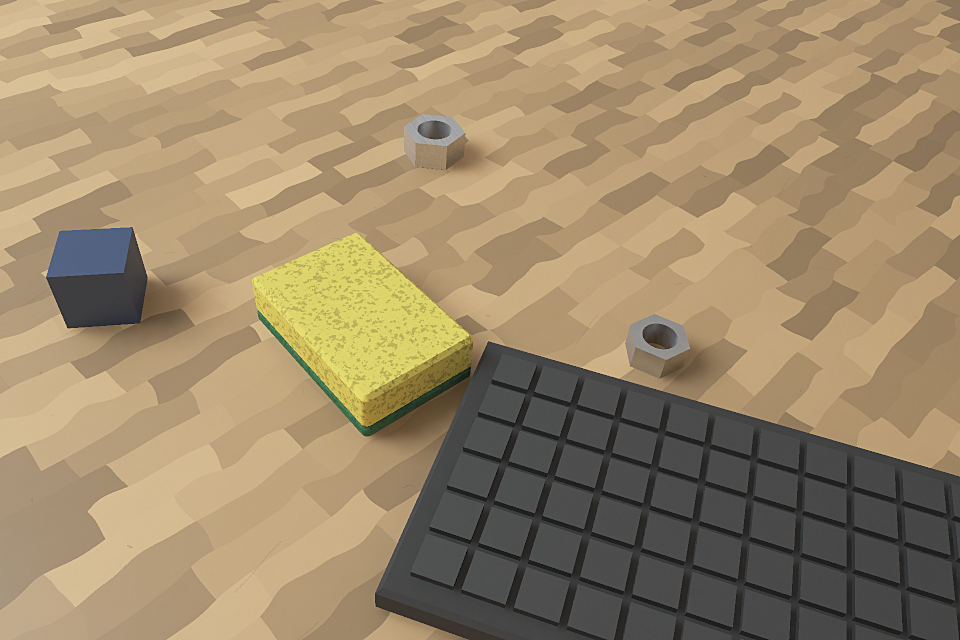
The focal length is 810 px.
1. From this vantage point, how far off is the nut at (661, 337)? A rough figure will do.
15 inches
2. From this vantage point, how far off is the block at (98, 277)? A rough figure will do.
14 inches
3. From this vantage point, how far off is the sponge at (363, 331)? A rough figure will do.
14 inches
4. From this vantage point, how far off is the surface at (14, 508)? A rough figure will do.
12 inches
5. From this vantage point, how far off is the surface at (569, 293)? A rough figure will do.
16 inches
